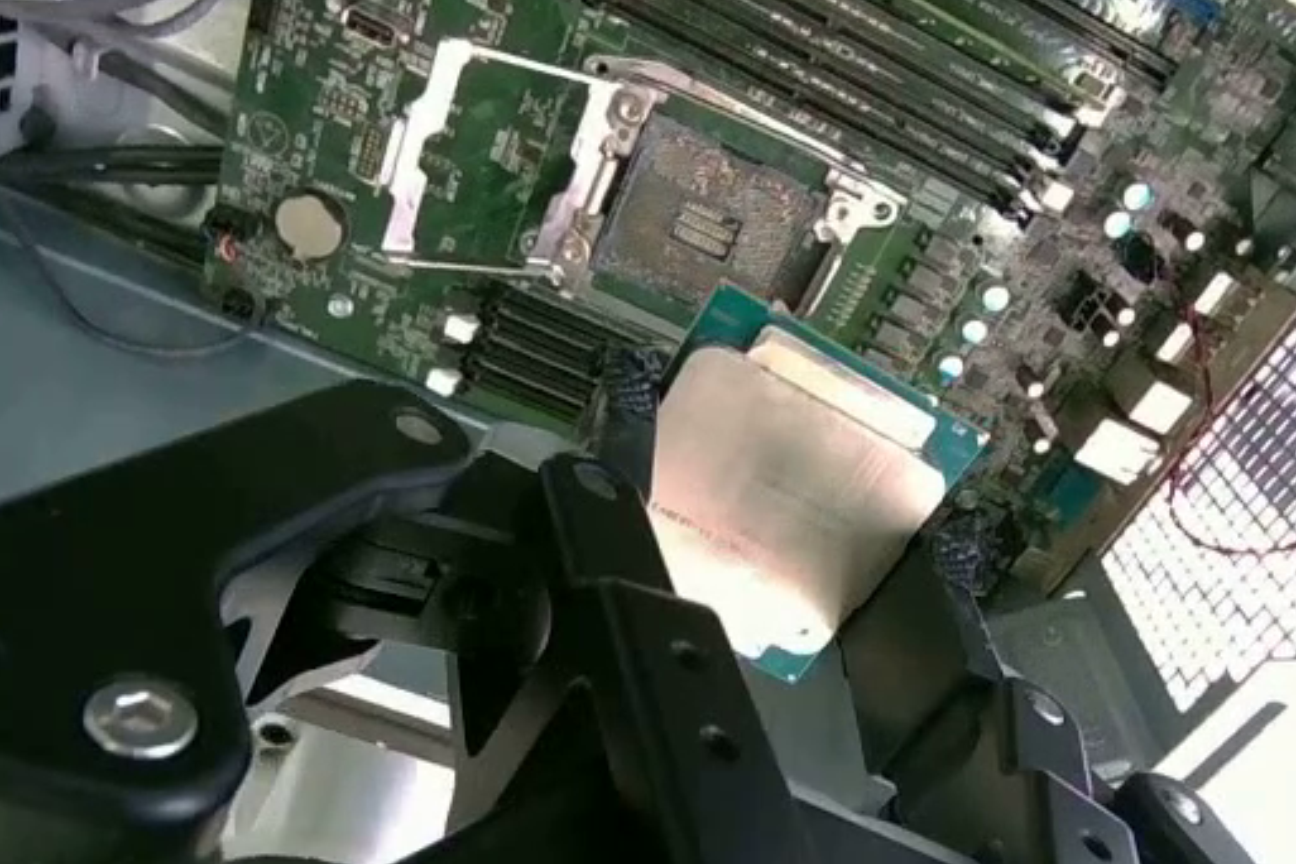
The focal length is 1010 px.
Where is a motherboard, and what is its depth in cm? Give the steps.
Location: (501, 170)
Edges: (208, 275), (1254, 275)
Size in the image = 1254 - 208 = 1046 px
Physical size ~ 33.3 cm
Distance from the camera = focal length * physical size / size in the image = 1010 * 33.3 / 1046 = 32.2 cm
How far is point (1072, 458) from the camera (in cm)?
35.3
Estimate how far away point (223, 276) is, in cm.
32.4
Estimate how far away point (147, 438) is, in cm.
27.1
